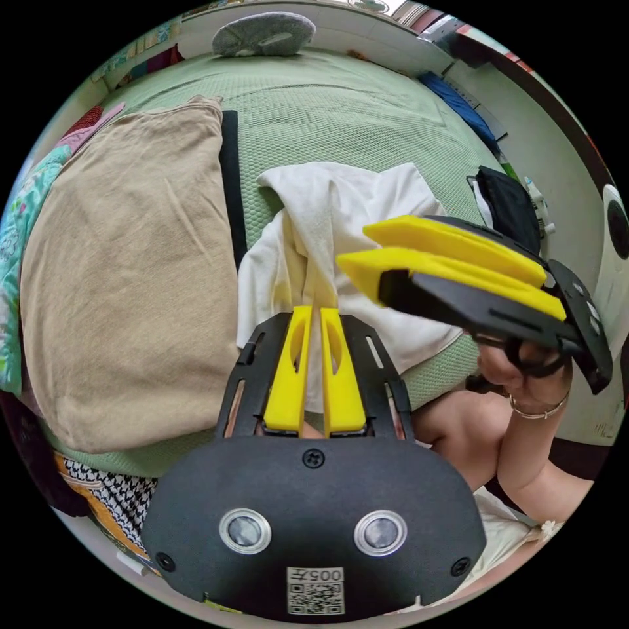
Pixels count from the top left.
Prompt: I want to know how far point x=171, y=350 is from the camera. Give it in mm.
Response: 122 millimeters.

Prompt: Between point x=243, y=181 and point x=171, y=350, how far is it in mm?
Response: 246 millimeters.

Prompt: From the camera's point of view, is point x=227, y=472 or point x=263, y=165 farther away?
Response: Point x=263, y=165.

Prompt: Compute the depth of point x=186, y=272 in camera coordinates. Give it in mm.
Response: 128 millimeters.

